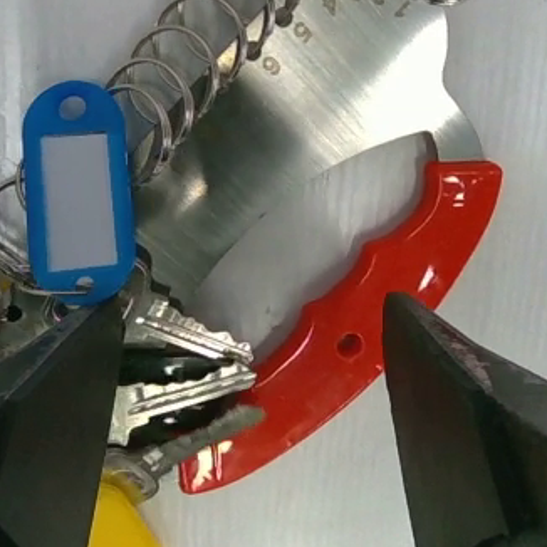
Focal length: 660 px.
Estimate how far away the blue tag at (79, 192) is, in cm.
13.5
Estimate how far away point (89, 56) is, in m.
0.14
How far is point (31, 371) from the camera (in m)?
0.10
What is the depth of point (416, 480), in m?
0.11
